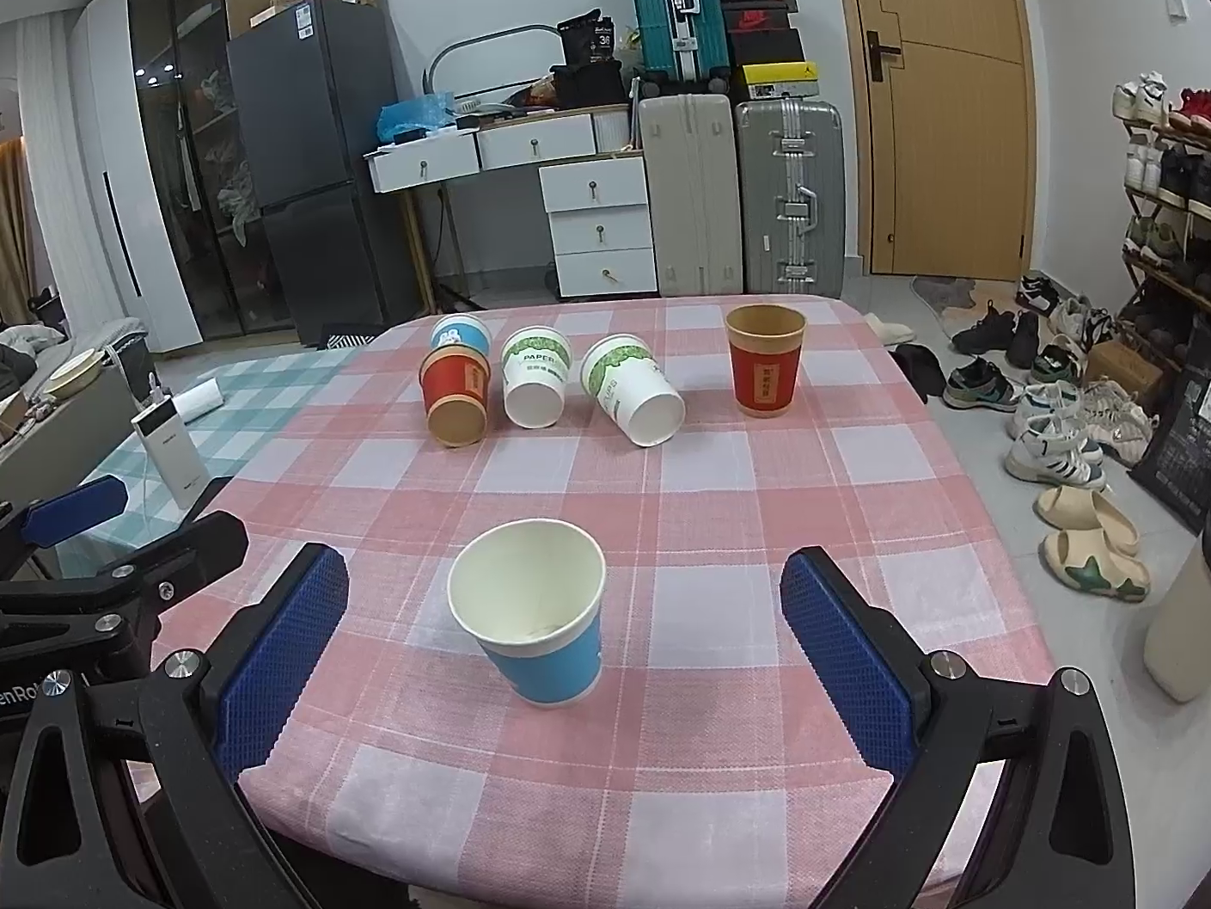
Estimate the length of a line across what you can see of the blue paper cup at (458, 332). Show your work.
Real size ≈ 6.5 cm
Edges: (433, 329), (490, 337)
Apparent size = sqrt((490 - 433)^2 + (337 - 329)^2) = 58 px
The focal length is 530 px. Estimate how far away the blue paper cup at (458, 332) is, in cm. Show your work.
Distance = focal length * real size / apparent size = 530 * 6.5 / 58 = 59.4 cm
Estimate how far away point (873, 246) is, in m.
2.03
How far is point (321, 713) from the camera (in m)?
0.25
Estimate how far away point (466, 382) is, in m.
0.48
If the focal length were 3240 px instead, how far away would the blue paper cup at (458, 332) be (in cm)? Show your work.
Distance = focal length * real size / apparent size = 3240 * 6.5 / 58 = 363.1 cm
